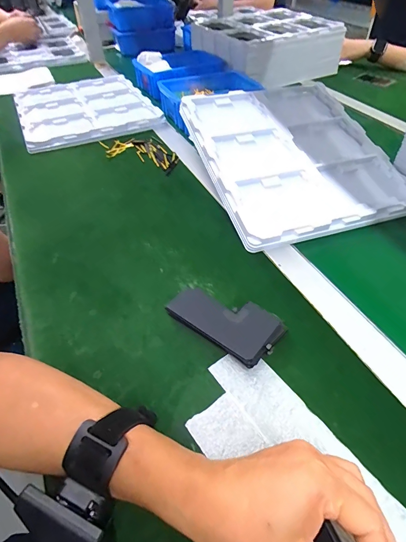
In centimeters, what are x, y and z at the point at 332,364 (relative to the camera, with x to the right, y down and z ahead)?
(12.9, 9.3, 33.8)

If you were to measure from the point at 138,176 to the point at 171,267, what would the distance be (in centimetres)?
22.4

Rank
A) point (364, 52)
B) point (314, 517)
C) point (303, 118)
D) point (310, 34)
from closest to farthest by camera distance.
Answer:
point (314, 517) → point (303, 118) → point (310, 34) → point (364, 52)

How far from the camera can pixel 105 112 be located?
2.428ft

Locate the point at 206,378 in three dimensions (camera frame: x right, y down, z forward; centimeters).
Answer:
(0.3, 10.4, 32.8)

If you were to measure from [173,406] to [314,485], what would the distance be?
0.482 ft

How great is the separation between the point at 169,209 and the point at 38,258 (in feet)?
0.643

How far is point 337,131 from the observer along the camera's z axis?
579mm

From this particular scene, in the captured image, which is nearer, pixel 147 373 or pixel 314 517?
pixel 314 517

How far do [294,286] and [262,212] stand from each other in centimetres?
11.7

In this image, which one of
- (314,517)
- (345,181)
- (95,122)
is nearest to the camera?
(314,517)

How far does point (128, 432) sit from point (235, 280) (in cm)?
22.7

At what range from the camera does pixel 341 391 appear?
1.043 ft

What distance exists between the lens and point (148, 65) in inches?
33.78

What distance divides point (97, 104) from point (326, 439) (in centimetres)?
79.6

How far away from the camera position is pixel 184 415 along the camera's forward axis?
0.991ft

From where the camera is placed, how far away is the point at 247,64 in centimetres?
81.5

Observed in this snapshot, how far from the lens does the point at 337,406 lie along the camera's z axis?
30.8 cm

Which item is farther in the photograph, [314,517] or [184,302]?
[184,302]

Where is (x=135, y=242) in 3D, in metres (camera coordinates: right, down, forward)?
(-0.094, -0.040, 0.473)

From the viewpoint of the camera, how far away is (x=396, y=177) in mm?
524

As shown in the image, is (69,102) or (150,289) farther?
(69,102)

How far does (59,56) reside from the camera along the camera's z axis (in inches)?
40.46
